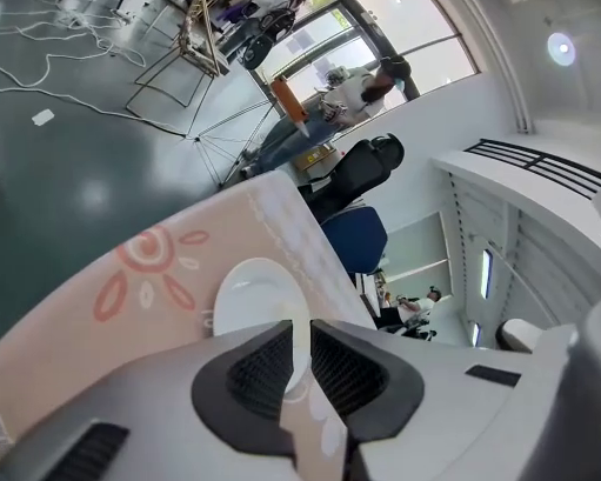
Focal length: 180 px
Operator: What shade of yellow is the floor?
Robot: It isn't yellow; it's dark grey-green.
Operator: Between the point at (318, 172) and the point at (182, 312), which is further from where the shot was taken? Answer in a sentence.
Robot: The point at (318, 172) is further away.
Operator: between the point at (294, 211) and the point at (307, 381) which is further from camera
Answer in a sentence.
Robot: The point at (294, 211) is the more distant one.
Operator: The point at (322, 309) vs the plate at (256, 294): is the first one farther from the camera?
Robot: Yes.
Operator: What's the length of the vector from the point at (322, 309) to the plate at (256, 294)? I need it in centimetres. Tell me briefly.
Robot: Somewhere around 15.9 centimeters.
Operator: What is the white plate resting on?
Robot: A table with a patterned, peach-coloured cover
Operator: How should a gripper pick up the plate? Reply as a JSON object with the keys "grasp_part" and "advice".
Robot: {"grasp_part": "rim", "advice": "Pinch the rim gently with one finger above and one below, and keep the plate level while lifting."}
